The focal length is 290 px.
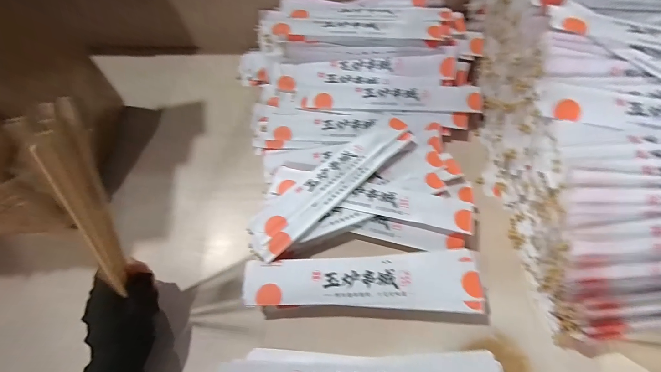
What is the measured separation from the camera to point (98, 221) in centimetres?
29.4

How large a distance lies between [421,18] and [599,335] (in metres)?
0.479

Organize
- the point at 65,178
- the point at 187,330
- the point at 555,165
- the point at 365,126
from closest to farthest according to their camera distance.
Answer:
the point at 65,178, the point at 555,165, the point at 187,330, the point at 365,126

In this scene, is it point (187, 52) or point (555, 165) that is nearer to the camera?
point (555, 165)

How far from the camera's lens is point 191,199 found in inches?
18.52

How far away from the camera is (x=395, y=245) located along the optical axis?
39.7cm

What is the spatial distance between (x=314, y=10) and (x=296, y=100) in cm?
15.3

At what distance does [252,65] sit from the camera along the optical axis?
1.820 feet

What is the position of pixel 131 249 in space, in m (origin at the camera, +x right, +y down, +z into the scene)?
(-0.294, 0.094, 0.428)

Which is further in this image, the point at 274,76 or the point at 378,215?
the point at 274,76

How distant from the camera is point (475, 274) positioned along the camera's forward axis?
1.150 ft

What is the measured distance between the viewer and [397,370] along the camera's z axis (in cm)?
31.0

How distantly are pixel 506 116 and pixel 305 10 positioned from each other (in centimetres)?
36.2

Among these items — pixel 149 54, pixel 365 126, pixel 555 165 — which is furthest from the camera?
pixel 149 54

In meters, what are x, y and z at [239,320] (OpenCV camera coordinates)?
(-0.120, 0.176, 0.380)

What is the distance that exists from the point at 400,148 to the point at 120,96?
1.617 feet

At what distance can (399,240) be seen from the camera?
39.5 centimetres

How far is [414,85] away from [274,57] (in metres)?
0.246

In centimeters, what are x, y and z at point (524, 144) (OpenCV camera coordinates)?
(24.7, -5.2, 36.8)

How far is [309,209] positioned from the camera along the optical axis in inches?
15.59

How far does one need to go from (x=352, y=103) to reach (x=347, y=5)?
17.8 centimetres

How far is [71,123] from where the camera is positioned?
0.251m
